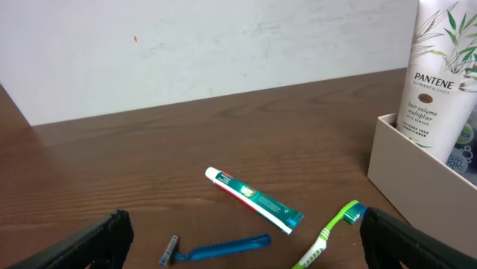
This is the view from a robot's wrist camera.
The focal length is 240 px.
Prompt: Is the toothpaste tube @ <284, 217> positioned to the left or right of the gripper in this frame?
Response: Right.

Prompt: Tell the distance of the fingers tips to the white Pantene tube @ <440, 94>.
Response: Around 22.2 centimeters.

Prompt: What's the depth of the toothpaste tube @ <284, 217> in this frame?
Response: Around 27.6 centimeters.

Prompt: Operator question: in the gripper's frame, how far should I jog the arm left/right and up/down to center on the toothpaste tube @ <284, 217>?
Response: 5.1 centimeters right, 13.3 centimeters down.

